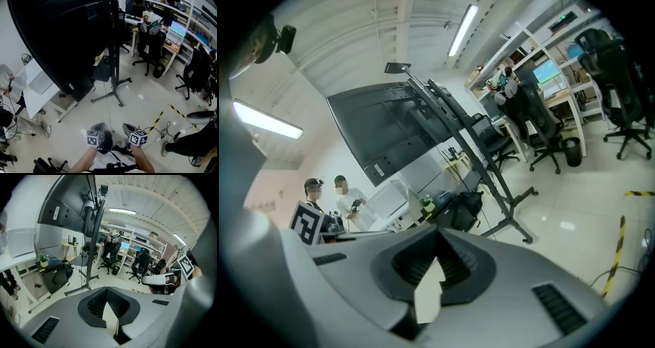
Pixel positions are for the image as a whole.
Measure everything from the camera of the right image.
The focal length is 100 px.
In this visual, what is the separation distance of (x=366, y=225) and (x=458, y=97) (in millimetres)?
3227

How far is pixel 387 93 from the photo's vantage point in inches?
18.58

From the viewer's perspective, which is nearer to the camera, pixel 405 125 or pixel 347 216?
pixel 405 125

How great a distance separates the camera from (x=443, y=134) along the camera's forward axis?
0.669m

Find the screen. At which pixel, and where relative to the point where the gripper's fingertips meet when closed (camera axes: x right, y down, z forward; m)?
[389, 128], offset (-0.256, -0.301, 0.412)

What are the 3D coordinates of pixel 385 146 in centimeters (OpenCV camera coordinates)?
(-25.7, -13.6, 48.5)

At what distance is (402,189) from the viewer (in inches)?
43.96

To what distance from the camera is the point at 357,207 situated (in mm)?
1122

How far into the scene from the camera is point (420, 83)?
25.48 inches

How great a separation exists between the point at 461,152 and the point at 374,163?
1256 millimetres

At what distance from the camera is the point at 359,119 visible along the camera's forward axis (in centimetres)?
44.5

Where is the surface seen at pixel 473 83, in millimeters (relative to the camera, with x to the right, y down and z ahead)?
(929, -2239, 1987)

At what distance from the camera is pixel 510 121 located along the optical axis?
1.057m

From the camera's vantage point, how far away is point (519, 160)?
152.8 cm

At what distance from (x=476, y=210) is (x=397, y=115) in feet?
4.439

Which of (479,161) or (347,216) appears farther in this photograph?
(347,216)

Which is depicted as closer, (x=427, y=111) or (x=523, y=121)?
(x=427, y=111)

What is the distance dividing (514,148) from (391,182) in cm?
242.9
